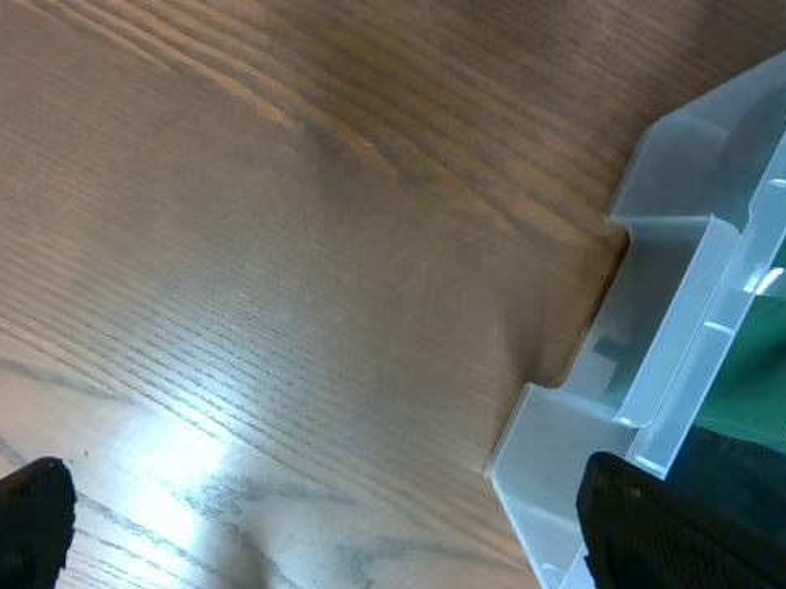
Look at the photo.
How far is the container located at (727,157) in front of your fingers, counting only the gripper's forward direction? Measure in cm.
16.8cm ahead.
pointing at the container: required horizontal and vertical move
Measure in cm.
The offset is 18.5cm right and 2.4cm up.
